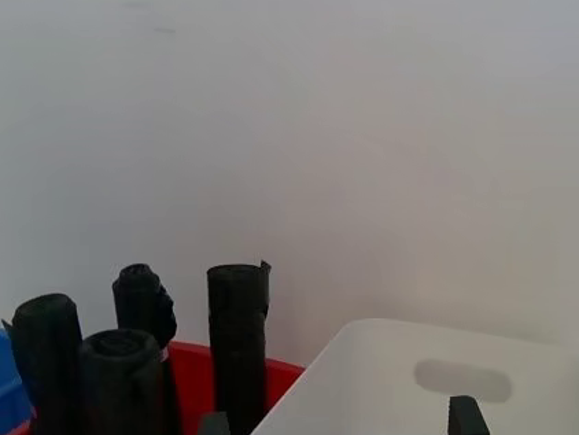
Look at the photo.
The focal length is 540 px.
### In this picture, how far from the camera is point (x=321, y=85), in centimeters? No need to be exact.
49 centimeters

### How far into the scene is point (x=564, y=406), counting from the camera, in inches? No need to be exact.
15 inches

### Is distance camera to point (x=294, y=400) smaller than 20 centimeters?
No

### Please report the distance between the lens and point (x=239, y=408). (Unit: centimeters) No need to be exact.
44 centimeters

